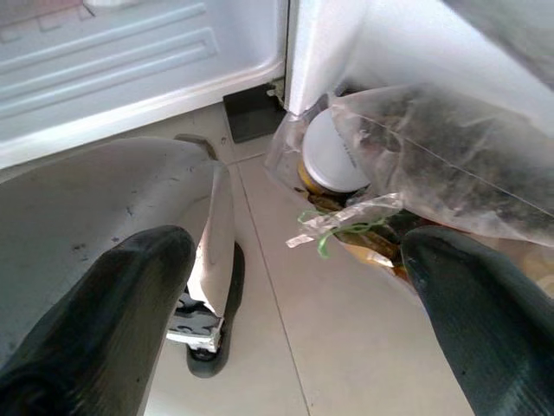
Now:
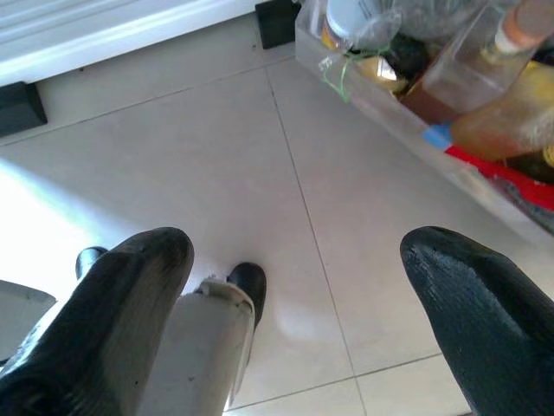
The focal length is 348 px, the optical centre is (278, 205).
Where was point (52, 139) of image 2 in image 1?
out of view
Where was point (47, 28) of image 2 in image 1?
out of view
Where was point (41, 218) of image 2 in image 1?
out of view
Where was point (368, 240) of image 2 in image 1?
[361, 399]
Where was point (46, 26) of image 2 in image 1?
out of view
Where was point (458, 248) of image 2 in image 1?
on the gripper
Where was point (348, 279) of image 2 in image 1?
out of view
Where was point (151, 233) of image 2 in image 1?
on the gripper
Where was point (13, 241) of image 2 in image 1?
out of view
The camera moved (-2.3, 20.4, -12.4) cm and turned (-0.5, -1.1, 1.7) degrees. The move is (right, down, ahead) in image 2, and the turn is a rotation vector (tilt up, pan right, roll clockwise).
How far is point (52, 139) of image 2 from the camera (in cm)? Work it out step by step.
Match in image 1: out of view, so can't triangulate
Estimated depth ≈ 64.2 cm
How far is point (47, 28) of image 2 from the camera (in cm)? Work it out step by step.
Match in image 1: out of view, so can't triangulate
Estimated depth ≈ 54.5 cm
